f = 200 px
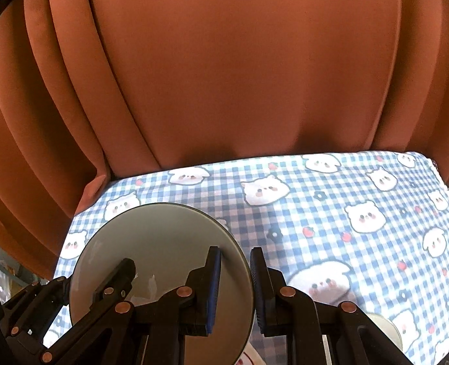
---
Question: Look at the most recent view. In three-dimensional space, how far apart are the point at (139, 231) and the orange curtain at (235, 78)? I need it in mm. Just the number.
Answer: 332

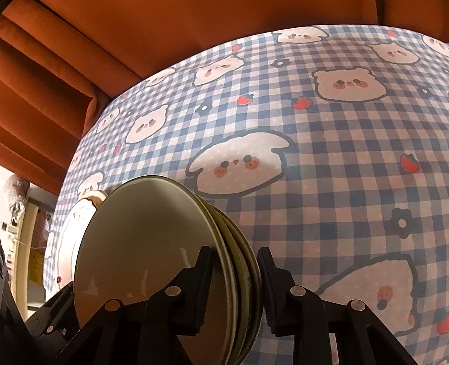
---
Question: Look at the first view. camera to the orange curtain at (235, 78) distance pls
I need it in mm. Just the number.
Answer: 352

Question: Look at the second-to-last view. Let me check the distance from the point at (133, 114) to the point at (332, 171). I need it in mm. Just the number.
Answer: 481

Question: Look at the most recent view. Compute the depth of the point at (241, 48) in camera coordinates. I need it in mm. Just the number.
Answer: 344

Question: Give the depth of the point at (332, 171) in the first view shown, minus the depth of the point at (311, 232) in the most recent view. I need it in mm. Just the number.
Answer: 297

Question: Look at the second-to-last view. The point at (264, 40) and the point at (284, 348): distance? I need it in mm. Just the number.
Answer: 504

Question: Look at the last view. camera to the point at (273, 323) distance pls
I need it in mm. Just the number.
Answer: 59

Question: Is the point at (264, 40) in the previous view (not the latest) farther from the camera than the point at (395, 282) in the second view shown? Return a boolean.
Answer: true

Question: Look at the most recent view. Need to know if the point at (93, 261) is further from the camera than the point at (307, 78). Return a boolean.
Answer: false

